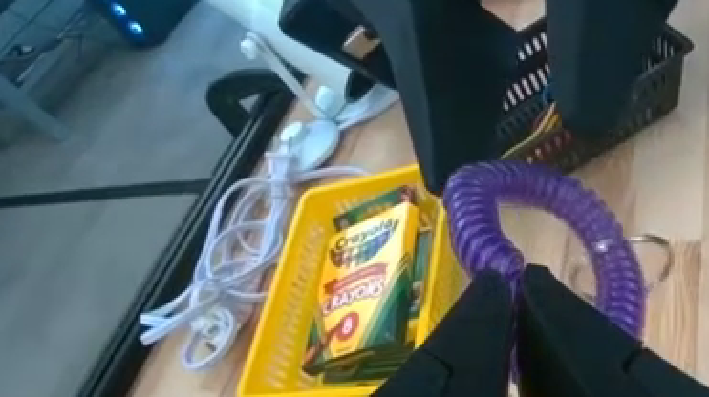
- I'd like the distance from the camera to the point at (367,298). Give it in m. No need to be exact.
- Depth: 0.36 metres.
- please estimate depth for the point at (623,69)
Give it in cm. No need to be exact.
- It's roughly 11 centimetres from the lens.
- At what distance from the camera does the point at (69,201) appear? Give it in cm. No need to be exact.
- Close to 287 centimetres.
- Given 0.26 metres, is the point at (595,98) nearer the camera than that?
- Yes.
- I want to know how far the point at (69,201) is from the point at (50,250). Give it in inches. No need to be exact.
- ~11 inches
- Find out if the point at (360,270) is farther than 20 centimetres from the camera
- Yes.
